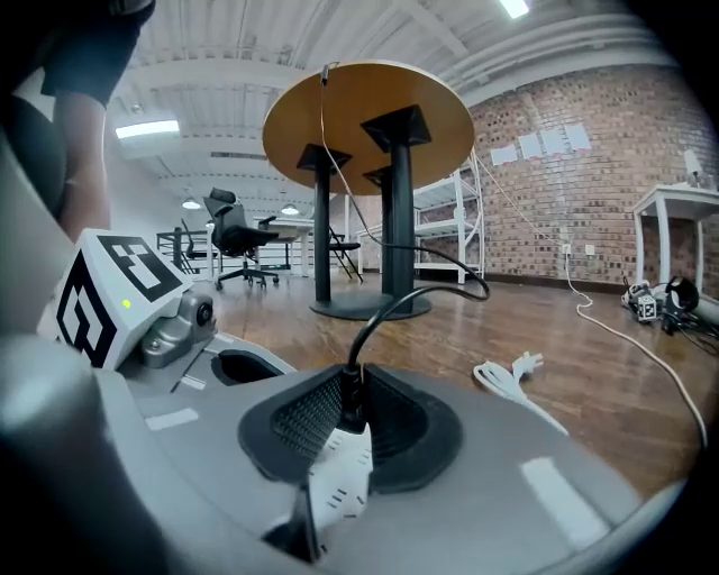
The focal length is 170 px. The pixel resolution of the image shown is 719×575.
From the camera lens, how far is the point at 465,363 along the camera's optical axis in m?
0.260

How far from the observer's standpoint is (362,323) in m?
0.499

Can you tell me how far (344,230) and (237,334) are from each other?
391.0 cm

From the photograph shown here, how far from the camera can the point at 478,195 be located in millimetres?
1493

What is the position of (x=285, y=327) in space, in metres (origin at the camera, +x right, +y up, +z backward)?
(-0.217, -0.131, -0.460)

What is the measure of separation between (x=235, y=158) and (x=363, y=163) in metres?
3.873

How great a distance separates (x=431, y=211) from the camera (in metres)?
2.052

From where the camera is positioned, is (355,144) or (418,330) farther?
(355,144)

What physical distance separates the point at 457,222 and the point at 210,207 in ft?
7.680

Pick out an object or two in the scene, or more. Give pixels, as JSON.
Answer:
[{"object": "power strip", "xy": [340, 476]}, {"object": "black lamp plug", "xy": [349, 393]}]

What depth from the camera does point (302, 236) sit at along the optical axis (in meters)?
2.182

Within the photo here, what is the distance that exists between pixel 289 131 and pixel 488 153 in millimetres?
2034

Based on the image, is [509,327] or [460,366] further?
[509,327]

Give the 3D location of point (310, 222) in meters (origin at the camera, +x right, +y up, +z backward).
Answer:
(-0.582, 0.700, -1.877)

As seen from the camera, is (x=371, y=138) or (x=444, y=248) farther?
(x=444, y=248)

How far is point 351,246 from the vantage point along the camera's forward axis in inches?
62.92

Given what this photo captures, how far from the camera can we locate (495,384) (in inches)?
6.69

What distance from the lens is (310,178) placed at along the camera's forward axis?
0.860 m
